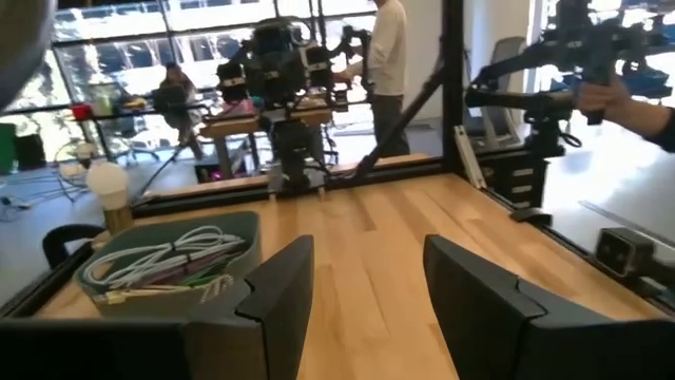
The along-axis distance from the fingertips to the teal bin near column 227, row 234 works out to 355 millimeters.
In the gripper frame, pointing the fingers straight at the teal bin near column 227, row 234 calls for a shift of 177 millimeters to the left and 174 millimeters down.
